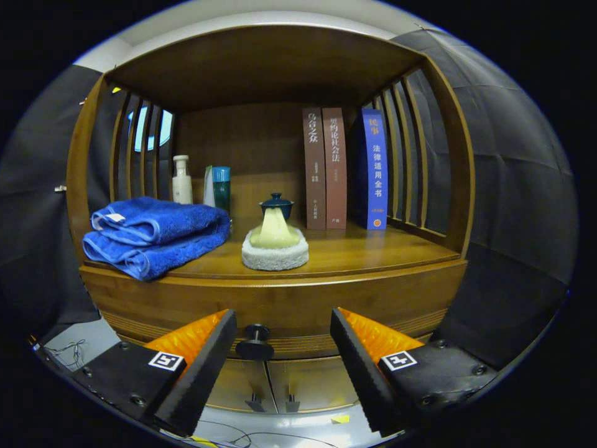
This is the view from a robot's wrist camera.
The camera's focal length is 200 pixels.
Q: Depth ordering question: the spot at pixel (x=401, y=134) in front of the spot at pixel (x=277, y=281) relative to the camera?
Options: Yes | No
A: No
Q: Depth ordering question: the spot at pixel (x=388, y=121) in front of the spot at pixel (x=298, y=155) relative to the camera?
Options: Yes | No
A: Yes
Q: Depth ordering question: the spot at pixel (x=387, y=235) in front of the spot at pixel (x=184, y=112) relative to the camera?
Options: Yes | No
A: Yes
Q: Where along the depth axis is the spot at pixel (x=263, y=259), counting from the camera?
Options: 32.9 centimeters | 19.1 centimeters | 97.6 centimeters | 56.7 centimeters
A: 19.1 centimeters
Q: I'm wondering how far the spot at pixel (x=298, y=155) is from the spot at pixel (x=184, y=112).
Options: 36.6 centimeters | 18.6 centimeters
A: 36.6 centimeters
